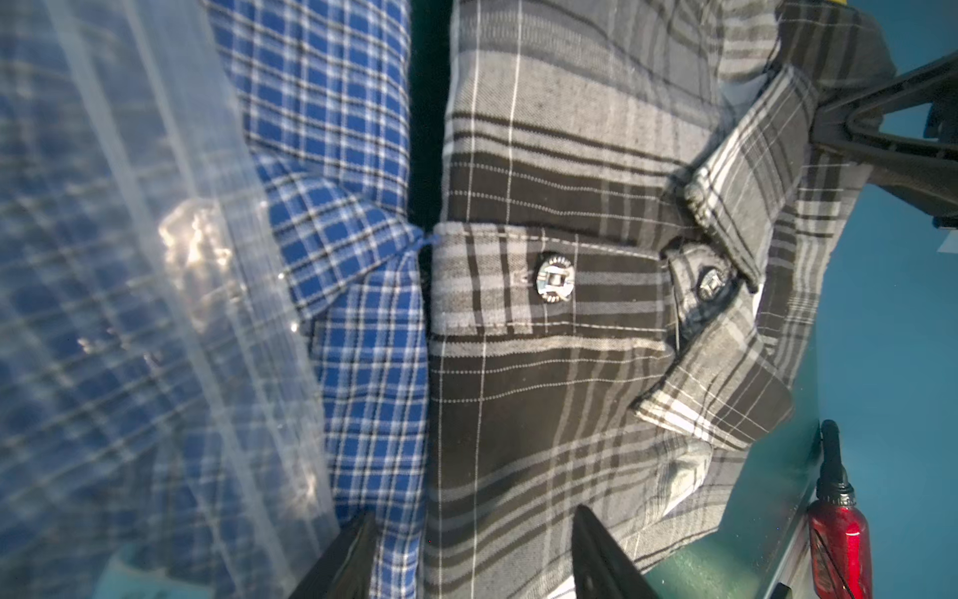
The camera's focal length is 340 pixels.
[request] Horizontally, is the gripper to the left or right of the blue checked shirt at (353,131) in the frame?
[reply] right
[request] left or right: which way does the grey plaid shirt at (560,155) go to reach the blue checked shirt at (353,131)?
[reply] left
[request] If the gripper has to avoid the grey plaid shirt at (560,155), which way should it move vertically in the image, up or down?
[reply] down
